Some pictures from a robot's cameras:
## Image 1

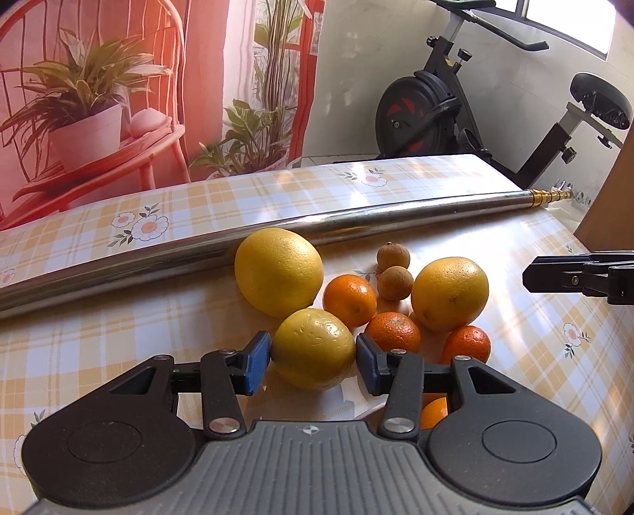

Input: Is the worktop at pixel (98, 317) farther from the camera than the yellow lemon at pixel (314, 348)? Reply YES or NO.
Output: YES
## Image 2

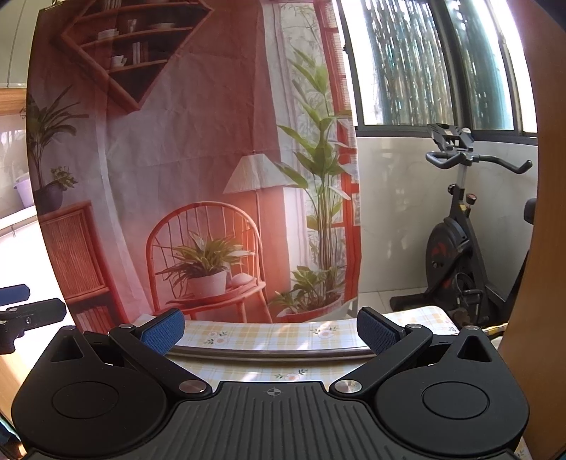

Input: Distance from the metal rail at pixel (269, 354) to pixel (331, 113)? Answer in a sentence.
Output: Measured point to point, pixel (331, 113) and the metal rail at pixel (269, 354) are 90.7 cm apart.
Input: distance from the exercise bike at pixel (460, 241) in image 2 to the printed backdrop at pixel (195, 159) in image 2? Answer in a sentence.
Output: Taking depth into account, the exercise bike at pixel (460, 241) in image 2 and the printed backdrop at pixel (195, 159) in image 2 are 116.9 cm apart.
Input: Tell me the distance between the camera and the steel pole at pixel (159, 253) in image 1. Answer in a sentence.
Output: The z-distance from the camera to the steel pole at pixel (159, 253) in image 1 is 19.6 cm.
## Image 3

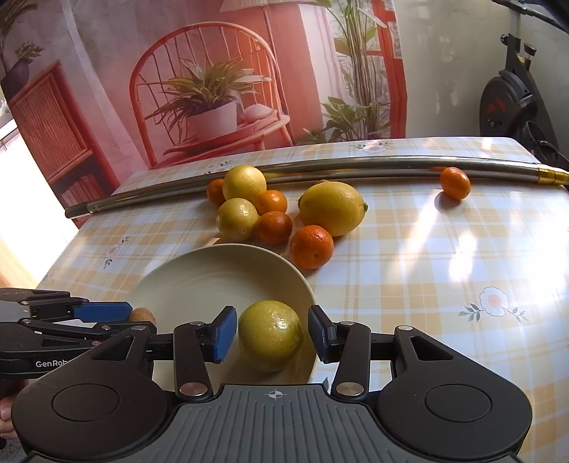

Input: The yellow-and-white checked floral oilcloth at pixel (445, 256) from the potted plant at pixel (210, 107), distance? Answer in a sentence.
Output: The Euclidean distance from the yellow-and-white checked floral oilcloth at pixel (445, 256) to the potted plant at pixel (210, 107) measures 65.6 cm.
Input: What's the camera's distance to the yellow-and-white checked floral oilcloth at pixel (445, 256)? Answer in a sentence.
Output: From the lens, the yellow-and-white checked floral oilcloth at pixel (445, 256) is about 21.0 cm away.
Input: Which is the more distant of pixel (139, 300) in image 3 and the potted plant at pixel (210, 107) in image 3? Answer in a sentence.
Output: Between pixel (139, 300) in image 3 and the potted plant at pixel (210, 107) in image 3, the object deeper in the scene is the potted plant at pixel (210, 107) in image 3.
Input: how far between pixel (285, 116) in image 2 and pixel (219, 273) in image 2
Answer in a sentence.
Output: A straight line from pixel (285, 116) in image 2 to pixel (219, 273) in image 2 would be 60.8 cm long.
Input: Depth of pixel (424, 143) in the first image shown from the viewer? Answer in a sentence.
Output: The distance between the lens and pixel (424, 143) in the first image shown is 107.0 cm.
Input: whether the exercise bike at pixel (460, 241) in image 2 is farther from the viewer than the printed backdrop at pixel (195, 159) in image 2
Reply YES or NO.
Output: YES
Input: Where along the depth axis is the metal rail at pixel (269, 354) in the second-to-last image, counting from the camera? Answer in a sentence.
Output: Looking through the camera, the metal rail at pixel (269, 354) in the second-to-last image is about 54.6 cm away.
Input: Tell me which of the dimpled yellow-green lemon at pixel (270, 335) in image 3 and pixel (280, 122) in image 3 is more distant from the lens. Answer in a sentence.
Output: As for the dimpled yellow-green lemon at pixel (270, 335) in image 3 and pixel (280, 122) in image 3, the farther away is pixel (280, 122) in image 3.
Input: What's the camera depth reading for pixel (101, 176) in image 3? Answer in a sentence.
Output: The z-distance from the camera to pixel (101, 176) in image 3 is 61.4 cm.
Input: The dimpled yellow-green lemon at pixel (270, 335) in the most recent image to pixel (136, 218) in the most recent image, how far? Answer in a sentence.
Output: The Euclidean distance from the dimpled yellow-green lemon at pixel (270, 335) in the most recent image to pixel (136, 218) in the most recent image measures 38.4 cm.
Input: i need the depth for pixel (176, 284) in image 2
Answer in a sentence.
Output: By my estimate, pixel (176, 284) in image 2 is 85.9 cm from the camera.
